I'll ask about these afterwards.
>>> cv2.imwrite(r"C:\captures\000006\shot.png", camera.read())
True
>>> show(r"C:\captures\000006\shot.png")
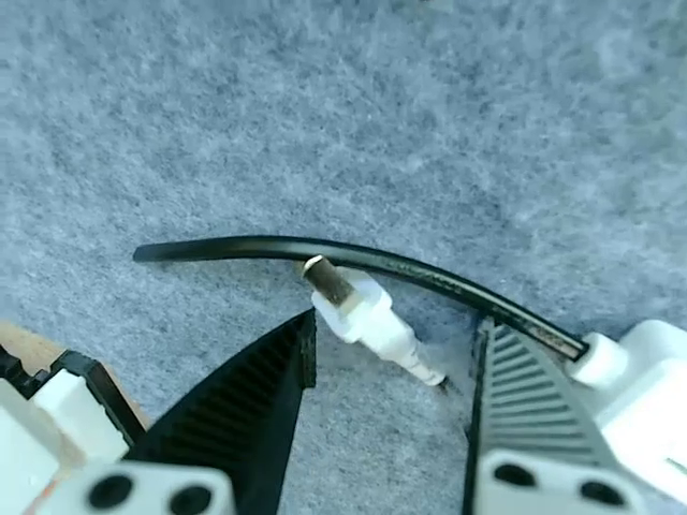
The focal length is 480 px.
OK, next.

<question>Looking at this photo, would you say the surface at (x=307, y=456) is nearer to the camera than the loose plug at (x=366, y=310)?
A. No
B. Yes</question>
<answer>A</answer>
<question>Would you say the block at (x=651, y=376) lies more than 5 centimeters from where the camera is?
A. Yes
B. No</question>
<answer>A</answer>
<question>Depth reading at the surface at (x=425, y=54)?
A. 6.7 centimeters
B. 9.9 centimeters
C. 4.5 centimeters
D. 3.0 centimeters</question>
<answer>B</answer>
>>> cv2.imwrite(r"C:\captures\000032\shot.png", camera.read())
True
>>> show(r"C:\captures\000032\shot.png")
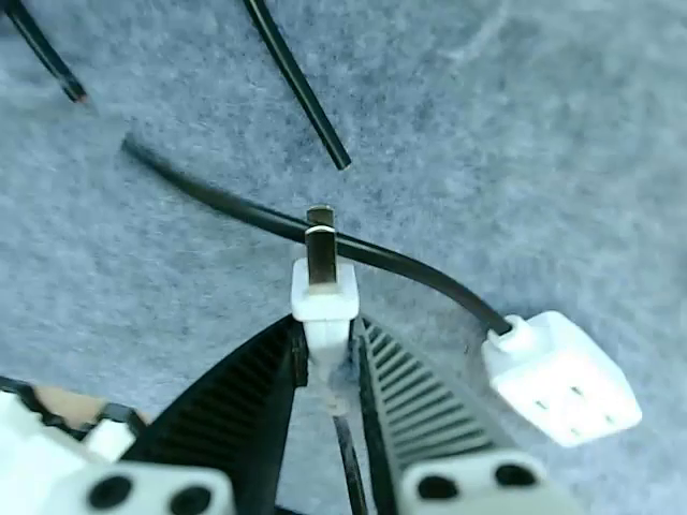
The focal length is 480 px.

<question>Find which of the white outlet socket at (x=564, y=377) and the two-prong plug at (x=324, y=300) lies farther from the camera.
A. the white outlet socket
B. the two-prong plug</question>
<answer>A</answer>
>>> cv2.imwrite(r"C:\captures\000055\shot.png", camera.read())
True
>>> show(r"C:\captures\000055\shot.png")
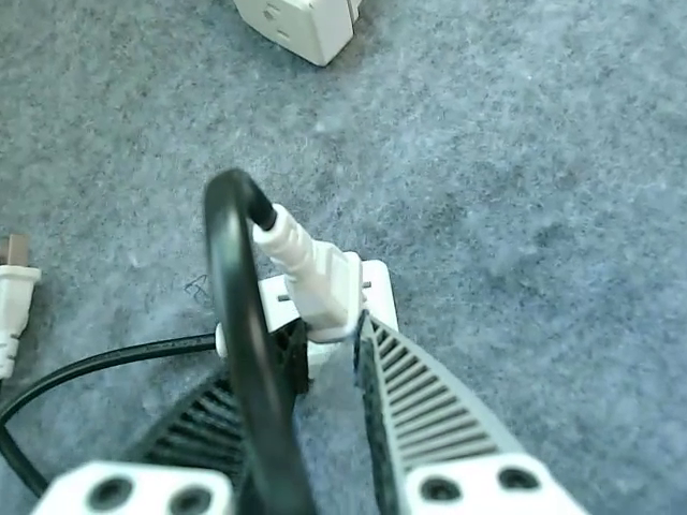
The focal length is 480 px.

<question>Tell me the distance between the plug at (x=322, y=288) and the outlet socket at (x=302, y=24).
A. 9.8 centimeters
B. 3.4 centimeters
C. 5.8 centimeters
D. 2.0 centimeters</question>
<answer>A</answer>
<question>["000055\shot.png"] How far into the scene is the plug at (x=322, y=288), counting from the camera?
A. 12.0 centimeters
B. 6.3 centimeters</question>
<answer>A</answer>
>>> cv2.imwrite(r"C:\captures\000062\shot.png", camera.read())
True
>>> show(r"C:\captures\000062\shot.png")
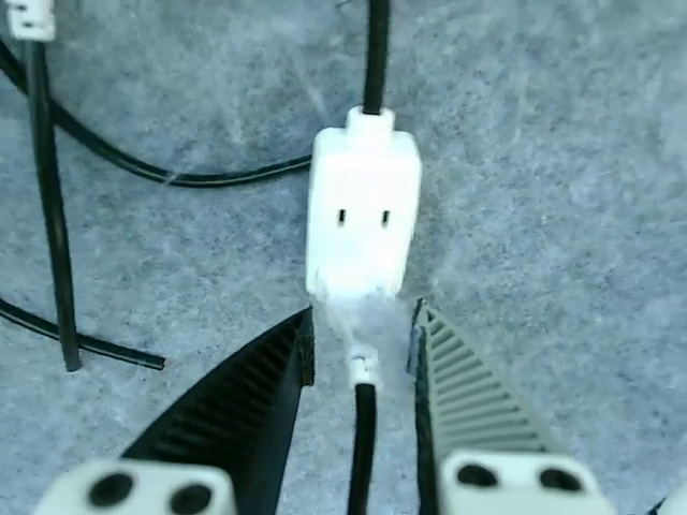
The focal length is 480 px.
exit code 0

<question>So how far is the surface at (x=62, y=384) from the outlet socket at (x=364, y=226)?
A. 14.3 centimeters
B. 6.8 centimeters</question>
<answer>A</answer>
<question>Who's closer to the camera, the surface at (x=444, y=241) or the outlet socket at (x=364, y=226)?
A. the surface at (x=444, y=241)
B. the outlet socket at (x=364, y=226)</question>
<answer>B</answer>
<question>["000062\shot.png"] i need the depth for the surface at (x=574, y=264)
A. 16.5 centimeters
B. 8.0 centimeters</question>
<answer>A</answer>
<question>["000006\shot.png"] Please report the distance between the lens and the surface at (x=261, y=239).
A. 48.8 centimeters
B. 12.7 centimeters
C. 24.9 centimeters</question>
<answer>B</answer>
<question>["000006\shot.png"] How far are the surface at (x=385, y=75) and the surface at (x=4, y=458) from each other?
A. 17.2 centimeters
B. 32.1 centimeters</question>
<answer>A</answer>
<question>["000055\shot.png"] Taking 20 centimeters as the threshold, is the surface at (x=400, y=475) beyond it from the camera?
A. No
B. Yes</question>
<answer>A</answer>
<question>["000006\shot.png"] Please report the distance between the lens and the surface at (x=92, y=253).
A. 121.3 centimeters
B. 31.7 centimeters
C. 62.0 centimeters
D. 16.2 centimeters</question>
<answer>D</answer>
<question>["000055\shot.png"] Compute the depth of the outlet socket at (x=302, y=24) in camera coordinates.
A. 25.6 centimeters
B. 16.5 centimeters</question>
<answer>B</answer>
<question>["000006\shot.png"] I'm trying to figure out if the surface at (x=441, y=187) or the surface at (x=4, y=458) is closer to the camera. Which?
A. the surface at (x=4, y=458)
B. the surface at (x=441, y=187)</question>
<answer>B</answer>
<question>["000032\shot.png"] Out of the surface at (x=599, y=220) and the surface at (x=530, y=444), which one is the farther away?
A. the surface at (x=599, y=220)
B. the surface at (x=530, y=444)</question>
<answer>B</answer>
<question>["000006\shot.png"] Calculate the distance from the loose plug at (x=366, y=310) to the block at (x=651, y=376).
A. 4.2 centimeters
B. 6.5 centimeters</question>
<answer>B</answer>
